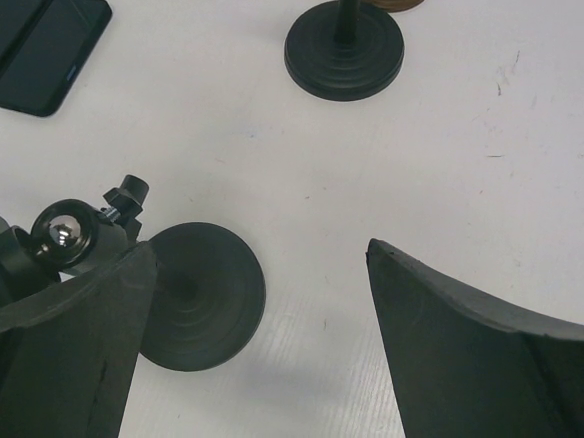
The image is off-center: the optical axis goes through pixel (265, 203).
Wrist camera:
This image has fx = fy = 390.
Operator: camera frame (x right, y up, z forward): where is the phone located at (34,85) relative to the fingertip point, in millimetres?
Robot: (-229, 135, 237)
